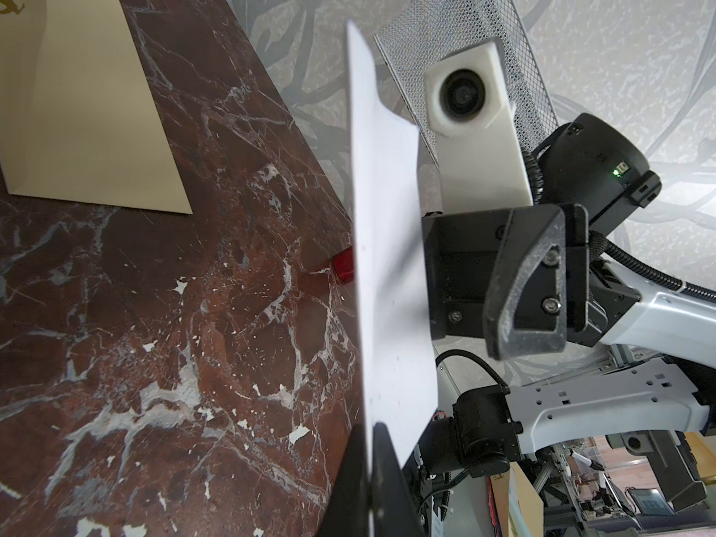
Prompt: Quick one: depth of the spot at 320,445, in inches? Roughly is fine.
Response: Looks like 12 inches.

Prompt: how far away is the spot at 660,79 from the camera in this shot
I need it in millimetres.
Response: About 473 millimetres from the camera.

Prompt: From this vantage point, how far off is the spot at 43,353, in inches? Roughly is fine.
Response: Depth: 6 inches.

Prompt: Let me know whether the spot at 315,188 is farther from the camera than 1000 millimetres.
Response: no

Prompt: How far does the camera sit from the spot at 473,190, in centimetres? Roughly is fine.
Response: The spot at 473,190 sits about 16 centimetres away.

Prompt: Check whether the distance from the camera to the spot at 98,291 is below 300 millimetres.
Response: yes

